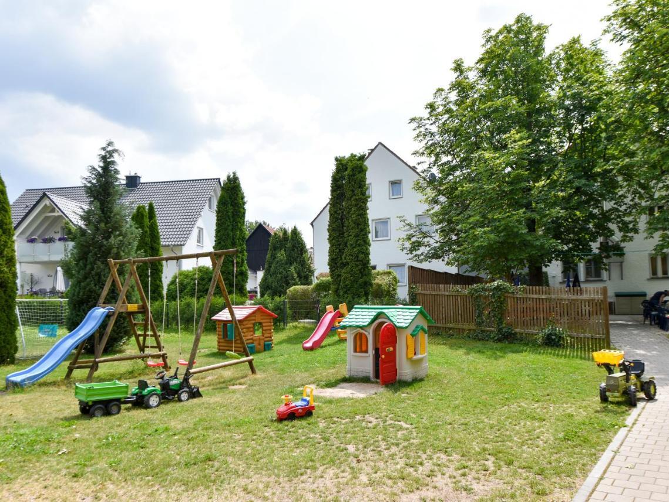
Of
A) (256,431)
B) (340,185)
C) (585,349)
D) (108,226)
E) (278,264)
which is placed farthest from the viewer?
(278,264)

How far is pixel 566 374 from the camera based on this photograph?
9.86 meters

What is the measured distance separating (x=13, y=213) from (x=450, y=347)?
32.3 m

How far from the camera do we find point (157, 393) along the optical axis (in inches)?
322

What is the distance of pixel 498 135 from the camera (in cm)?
1996

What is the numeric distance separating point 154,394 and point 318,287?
13.7 m

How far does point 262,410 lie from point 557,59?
20.4 m

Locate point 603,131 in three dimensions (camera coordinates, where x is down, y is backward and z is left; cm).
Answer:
(-496, -1858, -1117)

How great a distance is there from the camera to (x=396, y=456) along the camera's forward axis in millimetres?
5440

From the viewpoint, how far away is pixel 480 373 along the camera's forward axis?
10137 mm

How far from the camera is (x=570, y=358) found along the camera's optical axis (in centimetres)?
1193

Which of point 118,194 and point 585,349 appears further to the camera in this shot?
point 118,194

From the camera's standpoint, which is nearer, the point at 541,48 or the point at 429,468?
the point at 429,468

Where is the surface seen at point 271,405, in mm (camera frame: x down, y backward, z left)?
(2733, -7849, 1127)

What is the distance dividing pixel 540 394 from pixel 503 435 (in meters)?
2.63

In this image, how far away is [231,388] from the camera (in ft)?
31.7

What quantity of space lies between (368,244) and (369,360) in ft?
29.2

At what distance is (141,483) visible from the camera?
4.73 meters

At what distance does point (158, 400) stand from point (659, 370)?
36.8 ft

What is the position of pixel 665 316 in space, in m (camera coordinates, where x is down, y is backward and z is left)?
(2.39, -16.33, -12.04)

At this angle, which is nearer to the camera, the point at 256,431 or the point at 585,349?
the point at 256,431

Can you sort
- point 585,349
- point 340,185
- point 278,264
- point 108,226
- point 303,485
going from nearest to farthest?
point 303,485 → point 585,349 → point 108,226 → point 340,185 → point 278,264

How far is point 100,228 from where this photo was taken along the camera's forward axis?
49.5ft
